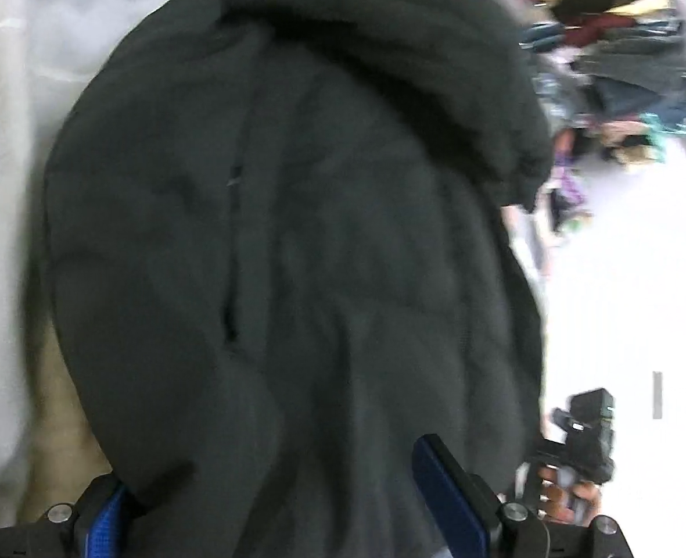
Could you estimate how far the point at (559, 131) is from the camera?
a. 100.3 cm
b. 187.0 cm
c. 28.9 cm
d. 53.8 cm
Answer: b
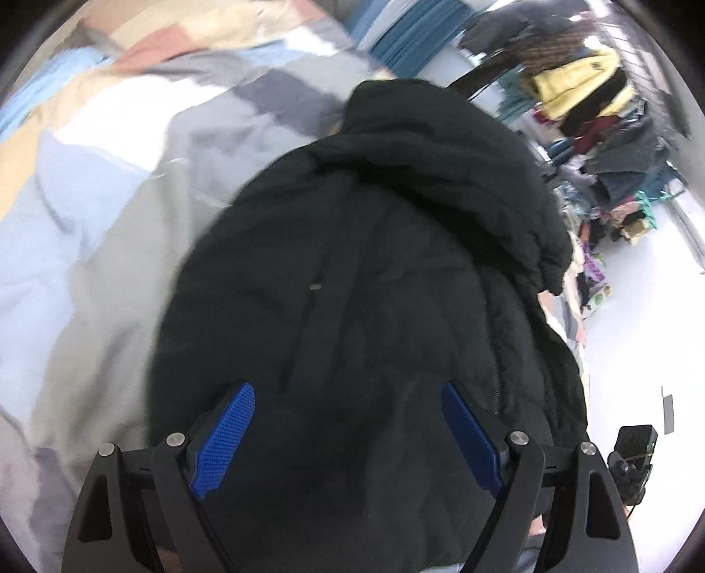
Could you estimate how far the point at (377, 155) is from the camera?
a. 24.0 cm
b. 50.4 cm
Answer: a
